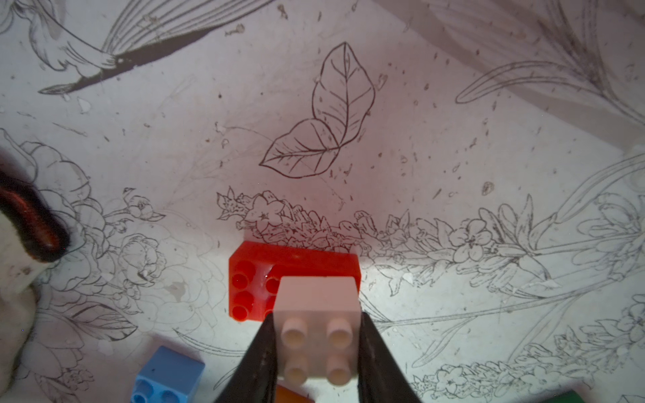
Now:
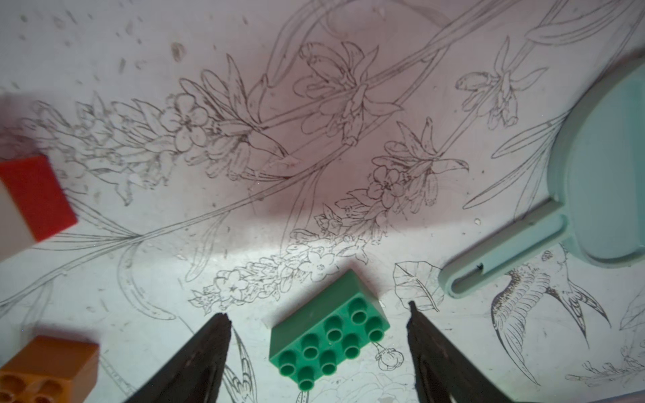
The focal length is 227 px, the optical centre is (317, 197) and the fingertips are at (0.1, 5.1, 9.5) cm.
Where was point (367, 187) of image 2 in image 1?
[618, 319]
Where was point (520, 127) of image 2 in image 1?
out of view
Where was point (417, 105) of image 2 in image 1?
out of view
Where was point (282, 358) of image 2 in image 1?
out of view
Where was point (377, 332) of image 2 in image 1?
out of view
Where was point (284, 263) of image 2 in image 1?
[507, 371]
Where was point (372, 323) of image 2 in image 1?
out of view
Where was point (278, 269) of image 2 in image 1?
[500, 375]
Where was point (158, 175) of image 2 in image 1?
[428, 277]
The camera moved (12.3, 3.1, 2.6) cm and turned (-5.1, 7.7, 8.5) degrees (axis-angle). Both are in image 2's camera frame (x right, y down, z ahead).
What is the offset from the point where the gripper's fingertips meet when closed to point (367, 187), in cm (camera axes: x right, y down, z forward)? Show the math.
Same point in image 1: (618, 319)
Lens distortion: small
With the camera's turn undone = (618, 319) rotated by (5.1, -7.7, -8.5) degrees = (549, 244)
Shift in x = 549 - 367 = 182 px
Pixels from centre = 549 - 317 = 232 px
Depth = (focal length × move right - pixels from centre × move ahead) / shift = (227 × 12.3 - 232 × 2.6) / 182 = (2792.1 - 603.2) / 182 = 2188.9 / 182 = 12.0 cm
Right of the camera = (x - centre x) × depth / focal length = (367 - 317) × 12.0 / 227 = 2.6 cm
Down from the camera = (y - centre y) × depth / focal length = (187 - 197) × 12.0 / 227 = -0.5 cm
Offset = (right, down, depth) - fingertips = (2.6, -0.5, 12.0) - (0.1, 5.1, 9.5) = (2.5, -5.6, 2.5) cm
Would closing now pinch that exact spot? no
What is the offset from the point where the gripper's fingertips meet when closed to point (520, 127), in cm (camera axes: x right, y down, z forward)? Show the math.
Same point in image 1: out of view, so can't triangulate
Estimated depth ≈ 12.1 cm
Right of the camera ≈ 10.9 cm
Down from the camera ≈ -3.4 cm
Offset = (right, down, depth) - fingertips = (10.9, -3.4, 12.1) - (0.1, 5.1, 9.5) = (10.8, -8.5, 2.6) cm
Would closing now pinch that exact spot? no
